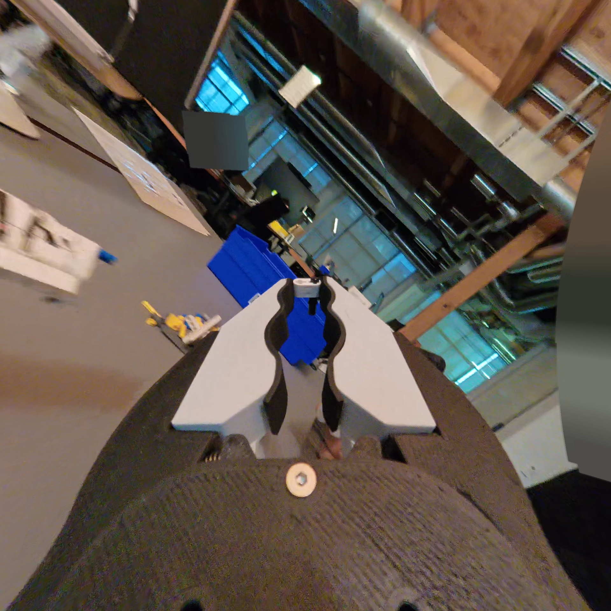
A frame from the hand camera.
From the camera's point of view, is the spot at (415, 99) more than 110cm away?
A. Yes
B. No
A. Yes
From the camera's point of view, is the spot at (432, 165) more than 900cm away?
A. Yes
B. No
B. No
From the camera's point of view, is the spot at (418, 1) more than 600cm away?
A. No
B. Yes
A. No
From the camera's point of view, is the spot at (456, 14) more than 600cm away?
A. No
B. Yes
A. No
From the camera's point of view, is the spot at (136, 85) more than 80cm away?
A. Yes
B. No
B. No
From the camera's point of view, is the spot at (576, 131) more than 100cm away?
A. No
B. Yes
B. Yes
